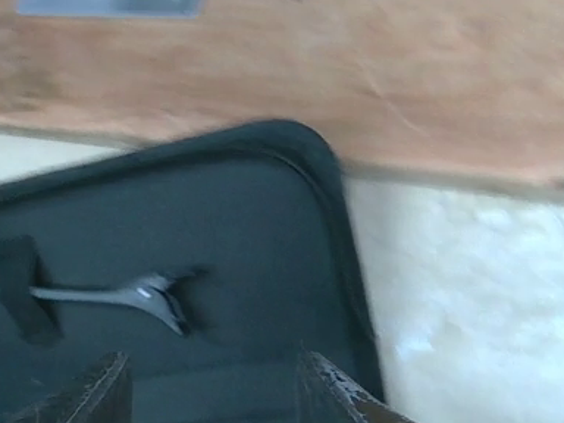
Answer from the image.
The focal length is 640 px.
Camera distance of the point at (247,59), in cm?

Maybe 27.7 centimetres.

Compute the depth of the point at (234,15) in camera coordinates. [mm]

I'd say 286 millimetres.

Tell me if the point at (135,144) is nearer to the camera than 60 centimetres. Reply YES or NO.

YES.

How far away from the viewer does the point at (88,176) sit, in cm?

23.5 centimetres, roughly.

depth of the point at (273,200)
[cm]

The camera is 23.2 centimetres from the point at (273,200).

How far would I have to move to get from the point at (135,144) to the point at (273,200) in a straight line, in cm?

Roughly 8.5 centimetres.

